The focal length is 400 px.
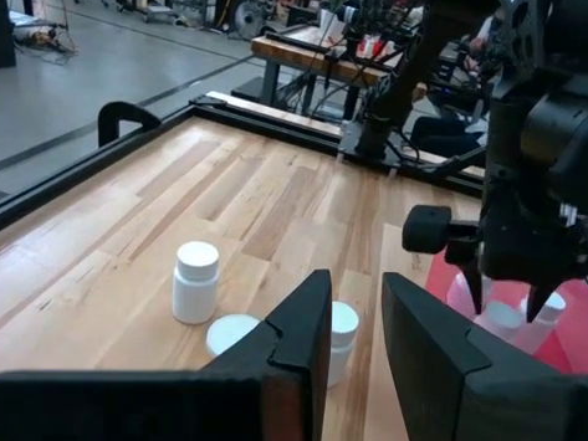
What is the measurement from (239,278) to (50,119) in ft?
8.566

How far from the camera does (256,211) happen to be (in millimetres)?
572

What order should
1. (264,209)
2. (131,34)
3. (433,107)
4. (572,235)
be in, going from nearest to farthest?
(572,235) < (264,209) < (433,107) < (131,34)

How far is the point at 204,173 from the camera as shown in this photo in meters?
0.637

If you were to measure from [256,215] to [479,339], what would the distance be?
506mm

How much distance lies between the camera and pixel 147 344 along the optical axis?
35.8 cm

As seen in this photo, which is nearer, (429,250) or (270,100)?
(429,250)

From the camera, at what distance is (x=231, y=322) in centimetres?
31.0

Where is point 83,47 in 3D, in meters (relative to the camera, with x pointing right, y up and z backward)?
(-1.940, 1.603, -3.871)

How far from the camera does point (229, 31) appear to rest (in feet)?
17.366

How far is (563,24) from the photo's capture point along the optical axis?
9.92 inches

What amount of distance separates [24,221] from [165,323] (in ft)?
0.710

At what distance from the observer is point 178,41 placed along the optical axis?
15.831 feet

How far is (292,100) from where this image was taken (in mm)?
2148

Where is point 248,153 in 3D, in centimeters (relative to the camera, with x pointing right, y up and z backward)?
(-8.1, 12.0, -73.2)

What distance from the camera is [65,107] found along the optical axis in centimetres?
271.5

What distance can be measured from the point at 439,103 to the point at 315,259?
8.593 ft

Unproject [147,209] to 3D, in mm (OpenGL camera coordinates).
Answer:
(-185, 14, -527)

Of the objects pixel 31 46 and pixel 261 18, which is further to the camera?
pixel 261 18

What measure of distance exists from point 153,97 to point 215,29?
2.702 m

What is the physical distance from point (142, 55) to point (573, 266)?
4.489 metres

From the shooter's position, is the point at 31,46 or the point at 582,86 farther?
the point at 31,46

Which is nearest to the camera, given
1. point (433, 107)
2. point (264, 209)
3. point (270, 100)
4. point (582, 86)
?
point (582, 86)
